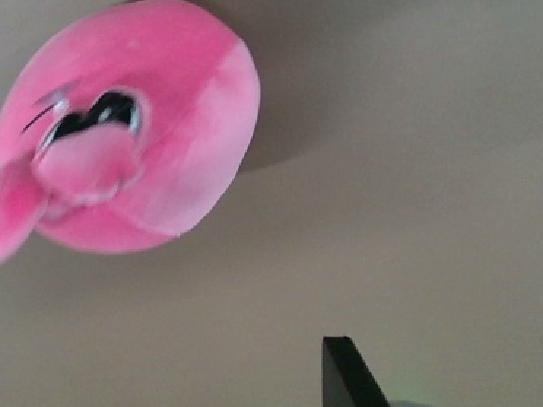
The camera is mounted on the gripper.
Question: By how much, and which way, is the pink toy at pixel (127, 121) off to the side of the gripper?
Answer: left: 1.8 cm

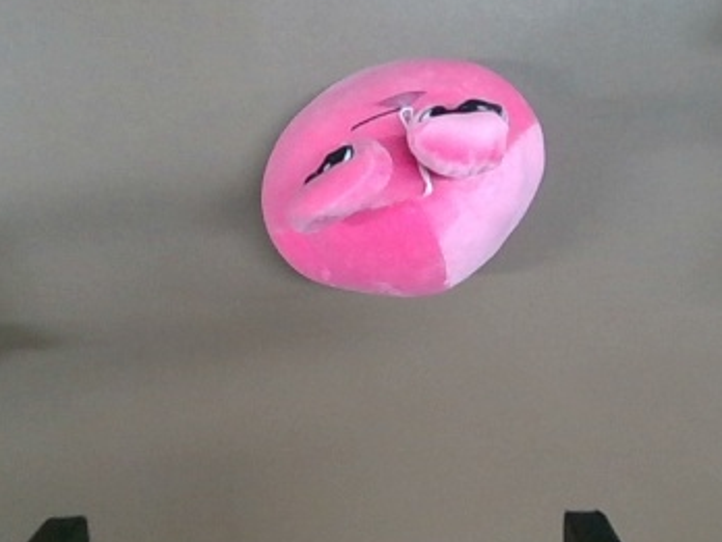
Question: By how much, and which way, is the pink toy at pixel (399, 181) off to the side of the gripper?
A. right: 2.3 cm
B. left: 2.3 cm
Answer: A

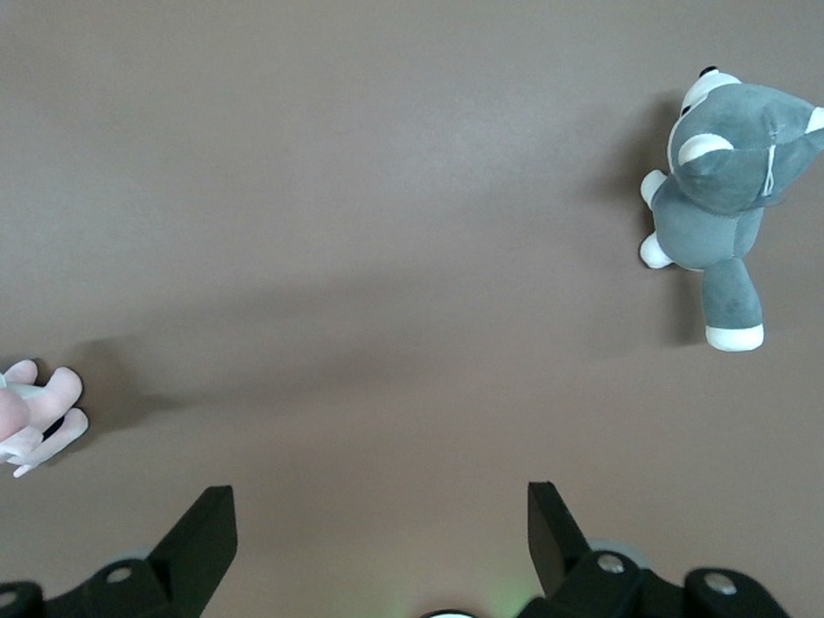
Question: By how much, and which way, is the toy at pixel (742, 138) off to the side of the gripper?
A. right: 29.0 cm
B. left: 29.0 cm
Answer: A

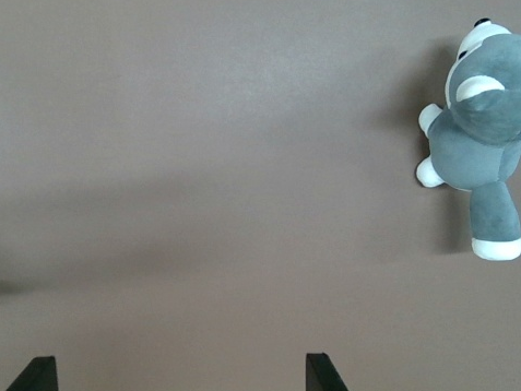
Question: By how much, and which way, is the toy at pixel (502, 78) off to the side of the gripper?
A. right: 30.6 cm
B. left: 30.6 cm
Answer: A

